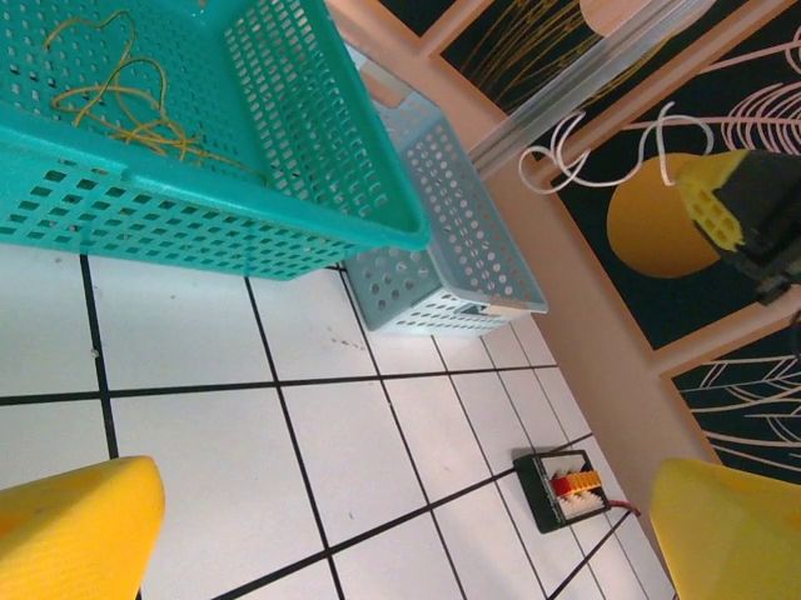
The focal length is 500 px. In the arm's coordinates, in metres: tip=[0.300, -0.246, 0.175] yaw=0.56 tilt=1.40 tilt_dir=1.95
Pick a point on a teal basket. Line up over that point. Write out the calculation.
Teal basket: pixel (288, 238)
Spot straight below the gripper: below the picture
Error right in the picture ≈ 0.002 m
Error up in the picture ≈ 0.179 m
Picture right, in the arm's axes = (cos(yaw), sin(yaw)) = (cos(0.56), sin(0.56)) = (0.847, 0.531)
Picture up, in the arm's axes = (-sin(yaw), cos(yaw)) = (-0.531, 0.847)
Move = error right · picture right + error up · picture up = 0.002 · (0.847, 0.531) + 0.179 · (-0.531, 0.847) = (-0.093, 0.153) m
New position = tip + move = (0.300, -0.246) + (-0.093, 0.153) = (0.207, -0.093) m
Length of the move = √((-0.093)² + 0.153²) = 0.179 m
Lined up to begin with (within 0.02 m)? 0.179 ≥ 0.02, so no
